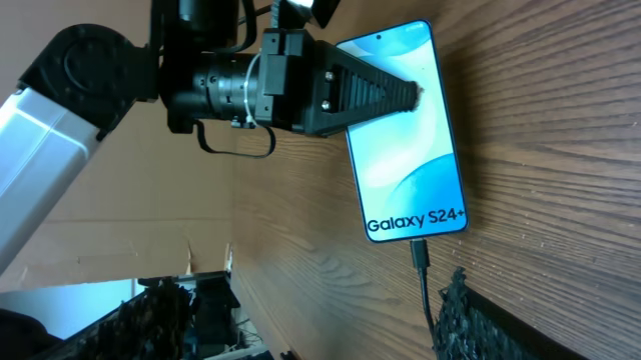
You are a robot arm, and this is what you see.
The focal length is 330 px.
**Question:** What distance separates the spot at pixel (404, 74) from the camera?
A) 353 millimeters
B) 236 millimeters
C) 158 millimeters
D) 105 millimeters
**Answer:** B)

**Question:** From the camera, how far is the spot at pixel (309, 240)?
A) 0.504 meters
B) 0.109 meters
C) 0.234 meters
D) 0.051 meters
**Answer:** A)

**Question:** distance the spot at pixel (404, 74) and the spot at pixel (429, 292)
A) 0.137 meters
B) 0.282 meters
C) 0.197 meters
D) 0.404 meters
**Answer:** C)

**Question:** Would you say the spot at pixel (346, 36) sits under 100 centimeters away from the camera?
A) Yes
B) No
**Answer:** A)

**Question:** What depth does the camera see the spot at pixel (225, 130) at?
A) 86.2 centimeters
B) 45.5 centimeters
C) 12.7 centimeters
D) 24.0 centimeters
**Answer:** A)

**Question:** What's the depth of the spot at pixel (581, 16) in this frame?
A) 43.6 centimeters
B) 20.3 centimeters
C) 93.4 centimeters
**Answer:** B)

